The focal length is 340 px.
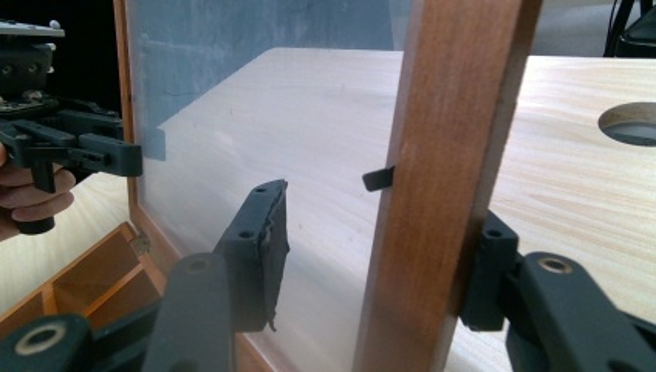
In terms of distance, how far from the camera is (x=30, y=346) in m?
0.05

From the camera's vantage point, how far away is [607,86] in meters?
0.27

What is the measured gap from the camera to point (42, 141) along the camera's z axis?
213mm

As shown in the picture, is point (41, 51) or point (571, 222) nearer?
point (571, 222)

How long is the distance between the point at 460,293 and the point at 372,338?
0.02 meters

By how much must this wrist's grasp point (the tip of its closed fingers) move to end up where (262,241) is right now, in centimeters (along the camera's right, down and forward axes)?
(-2.4, 0.6, -3.6)

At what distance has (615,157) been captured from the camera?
0.22 m

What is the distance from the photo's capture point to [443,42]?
0.06 metres

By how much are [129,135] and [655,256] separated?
1.074 feet

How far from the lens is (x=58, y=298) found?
21.5 centimetres

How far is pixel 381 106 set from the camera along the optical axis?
78 millimetres

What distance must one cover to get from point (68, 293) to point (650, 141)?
1.305ft

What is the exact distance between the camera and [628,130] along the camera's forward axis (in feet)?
0.76

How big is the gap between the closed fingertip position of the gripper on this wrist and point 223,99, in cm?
9.0

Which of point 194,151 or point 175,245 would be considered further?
point 175,245

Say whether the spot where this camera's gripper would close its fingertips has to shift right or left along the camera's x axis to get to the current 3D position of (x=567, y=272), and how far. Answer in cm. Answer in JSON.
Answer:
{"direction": "right", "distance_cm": 3.8}

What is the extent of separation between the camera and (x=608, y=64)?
0.946 ft

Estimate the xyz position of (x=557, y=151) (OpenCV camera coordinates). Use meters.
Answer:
(0.166, -0.025, 0.240)

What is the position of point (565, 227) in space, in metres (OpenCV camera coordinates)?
(0.142, 0.025, 0.199)

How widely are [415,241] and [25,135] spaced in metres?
0.25

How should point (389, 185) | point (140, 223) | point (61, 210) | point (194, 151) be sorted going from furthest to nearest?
point (61, 210) → point (140, 223) → point (194, 151) → point (389, 185)

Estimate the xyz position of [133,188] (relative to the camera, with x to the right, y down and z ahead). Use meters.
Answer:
(-0.146, 0.002, 0.252)

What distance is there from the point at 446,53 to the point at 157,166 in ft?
0.69

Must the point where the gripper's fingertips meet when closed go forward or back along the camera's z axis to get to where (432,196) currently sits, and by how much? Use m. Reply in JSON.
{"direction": "back", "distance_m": 0.046}

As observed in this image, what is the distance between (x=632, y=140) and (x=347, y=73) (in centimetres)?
24.5

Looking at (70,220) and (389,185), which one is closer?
(389,185)

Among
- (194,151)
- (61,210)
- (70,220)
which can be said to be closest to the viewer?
(194,151)
